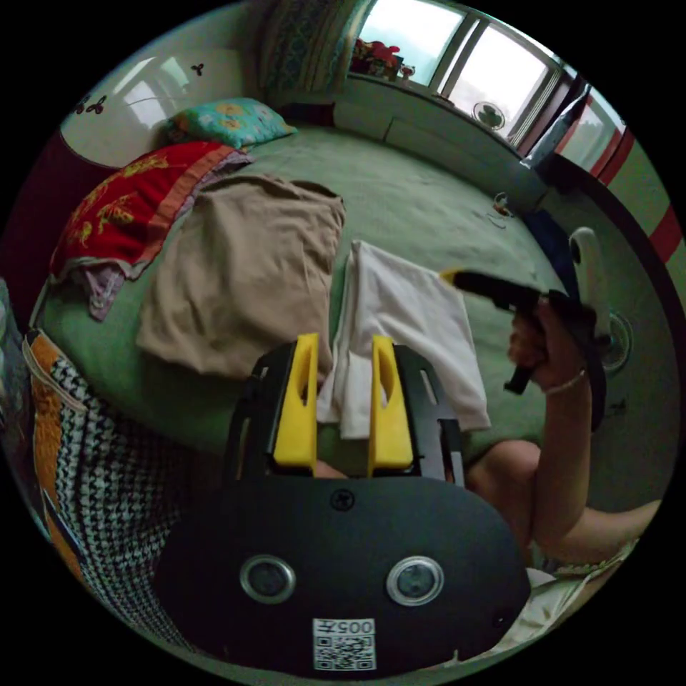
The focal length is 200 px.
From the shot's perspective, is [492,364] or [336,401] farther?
[492,364]

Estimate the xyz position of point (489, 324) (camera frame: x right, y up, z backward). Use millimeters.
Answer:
(340, 57, -402)

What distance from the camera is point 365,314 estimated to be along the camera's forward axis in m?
0.296

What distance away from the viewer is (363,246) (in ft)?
1.042

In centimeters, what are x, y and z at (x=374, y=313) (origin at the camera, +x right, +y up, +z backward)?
(4.3, 5.4, -30.5)

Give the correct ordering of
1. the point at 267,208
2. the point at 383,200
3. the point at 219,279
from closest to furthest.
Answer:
the point at 219,279 → the point at 267,208 → the point at 383,200

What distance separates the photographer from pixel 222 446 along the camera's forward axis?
237 millimetres

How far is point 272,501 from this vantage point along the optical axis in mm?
44

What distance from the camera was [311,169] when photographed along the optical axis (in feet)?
1.654

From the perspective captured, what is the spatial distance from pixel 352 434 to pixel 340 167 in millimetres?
821

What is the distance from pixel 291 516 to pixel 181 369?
29.2 centimetres

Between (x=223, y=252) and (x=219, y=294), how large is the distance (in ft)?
0.204

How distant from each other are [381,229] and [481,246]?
40.0 cm

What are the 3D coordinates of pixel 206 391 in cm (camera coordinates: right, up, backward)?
(-19.2, -5.9, -23.3)

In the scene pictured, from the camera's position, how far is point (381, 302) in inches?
12.42

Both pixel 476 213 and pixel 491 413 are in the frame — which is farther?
pixel 476 213

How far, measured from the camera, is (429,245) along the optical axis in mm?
443

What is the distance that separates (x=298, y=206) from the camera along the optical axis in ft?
0.964

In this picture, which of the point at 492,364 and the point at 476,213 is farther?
the point at 476,213

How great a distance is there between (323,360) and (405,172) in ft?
3.226

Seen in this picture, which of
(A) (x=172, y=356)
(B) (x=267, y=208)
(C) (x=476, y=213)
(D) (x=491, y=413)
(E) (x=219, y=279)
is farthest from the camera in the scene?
(C) (x=476, y=213)

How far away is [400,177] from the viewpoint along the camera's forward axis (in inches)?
24.89

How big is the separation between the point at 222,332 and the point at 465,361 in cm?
39.0
